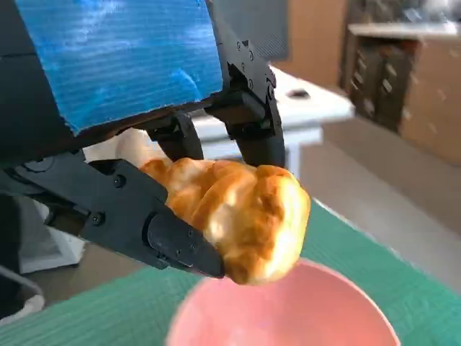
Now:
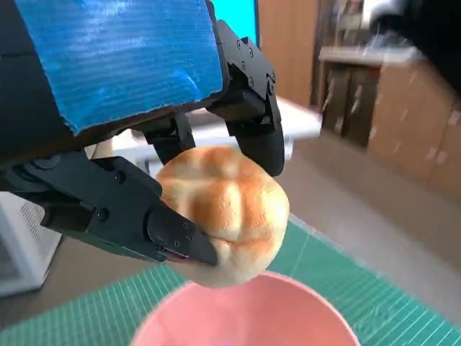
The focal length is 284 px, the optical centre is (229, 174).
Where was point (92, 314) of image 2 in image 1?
[133, 294]
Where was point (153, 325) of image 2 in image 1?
[194, 308]
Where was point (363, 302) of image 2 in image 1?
[397, 291]
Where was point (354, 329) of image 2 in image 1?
[388, 317]
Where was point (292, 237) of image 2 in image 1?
[323, 224]
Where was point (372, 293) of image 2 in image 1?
[406, 282]
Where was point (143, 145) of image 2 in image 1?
hidden
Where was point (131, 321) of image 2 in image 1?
[169, 301]
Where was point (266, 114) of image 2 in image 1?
on the gripper
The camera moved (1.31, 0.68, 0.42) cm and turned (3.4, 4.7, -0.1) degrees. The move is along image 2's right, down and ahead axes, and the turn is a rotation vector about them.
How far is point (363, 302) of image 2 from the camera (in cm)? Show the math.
Match in image 1: (397, 291)
Lens distortion: small
Corrected for the turn = (397, 291) rotated by (-3.4, -4.7, 0.1) degrees = (371, 306)
Disparity in x = 371 - 363 = 8 px, too small to triangulate
Depth ~ 37.4 cm
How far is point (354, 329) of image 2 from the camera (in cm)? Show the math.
Match in image 1: (388, 317)
Lens distortion: small
Corrected for the turn = (388, 317) rotated by (-3.4, -4.7, 0.1) degrees = (363, 332)
Disparity in x = 363 - 354 = 9 px, too small to triangulate
Depth ~ 34.1 cm
